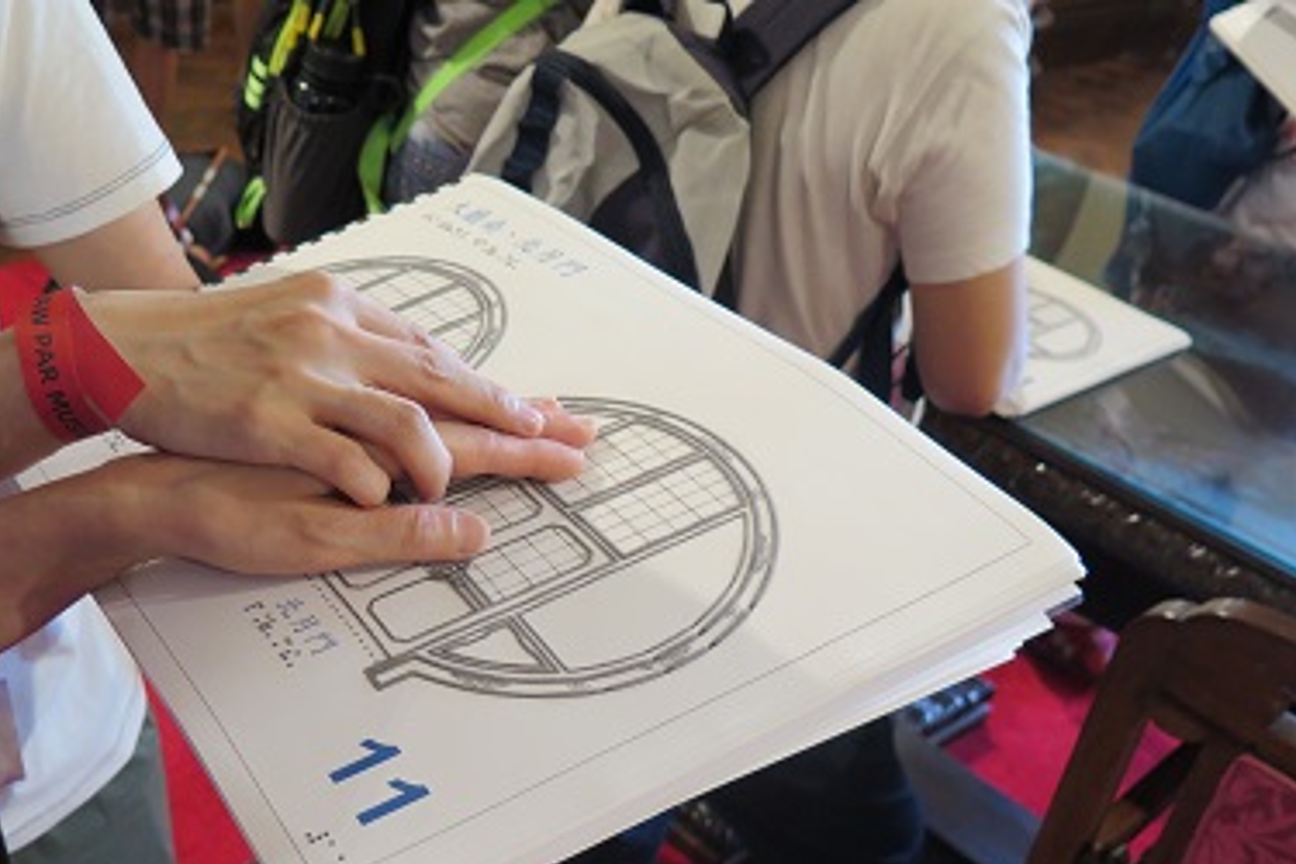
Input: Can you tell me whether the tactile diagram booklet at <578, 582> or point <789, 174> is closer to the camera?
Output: tactile diagram booklet at <578, 582>
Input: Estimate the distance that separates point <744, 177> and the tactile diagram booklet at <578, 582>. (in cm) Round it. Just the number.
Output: 44
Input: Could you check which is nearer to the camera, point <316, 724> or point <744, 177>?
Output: point <316, 724>
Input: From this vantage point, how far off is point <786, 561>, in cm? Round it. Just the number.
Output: 90
